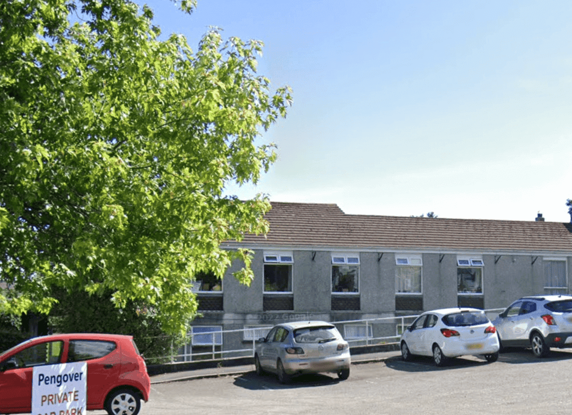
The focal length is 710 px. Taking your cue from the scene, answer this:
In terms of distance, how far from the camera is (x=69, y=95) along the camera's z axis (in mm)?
7991

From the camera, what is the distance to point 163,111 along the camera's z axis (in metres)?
9.03

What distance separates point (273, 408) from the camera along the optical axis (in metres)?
13.7

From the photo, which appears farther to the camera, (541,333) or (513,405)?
(541,333)

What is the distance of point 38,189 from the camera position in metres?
7.44

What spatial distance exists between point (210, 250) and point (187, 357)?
15.2m

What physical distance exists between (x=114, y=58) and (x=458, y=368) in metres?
13.6

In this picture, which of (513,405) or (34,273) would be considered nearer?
(34,273)

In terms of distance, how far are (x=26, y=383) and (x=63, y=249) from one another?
643cm

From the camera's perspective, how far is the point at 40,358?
44.1 feet

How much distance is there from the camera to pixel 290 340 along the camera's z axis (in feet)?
57.2

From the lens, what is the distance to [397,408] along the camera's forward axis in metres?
12.8

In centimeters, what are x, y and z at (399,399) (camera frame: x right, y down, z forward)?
(228, 385, 1392)

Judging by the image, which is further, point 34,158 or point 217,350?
point 217,350

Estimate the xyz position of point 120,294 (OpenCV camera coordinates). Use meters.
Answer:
(-1.91, 1.01, 8.24)

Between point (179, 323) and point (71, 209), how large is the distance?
2.15 metres

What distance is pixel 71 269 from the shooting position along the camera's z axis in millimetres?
7984

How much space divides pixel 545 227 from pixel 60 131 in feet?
100

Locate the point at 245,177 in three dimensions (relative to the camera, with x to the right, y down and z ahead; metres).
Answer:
(-0.54, -0.40, 9.70)

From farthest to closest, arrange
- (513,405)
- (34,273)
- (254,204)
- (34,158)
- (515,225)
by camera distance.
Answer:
(515,225) → (513,405) → (254,204) → (34,273) → (34,158)

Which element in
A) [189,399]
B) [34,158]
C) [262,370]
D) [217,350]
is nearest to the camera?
[34,158]

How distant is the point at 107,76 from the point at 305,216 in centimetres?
2269

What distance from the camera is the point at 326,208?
3224 cm
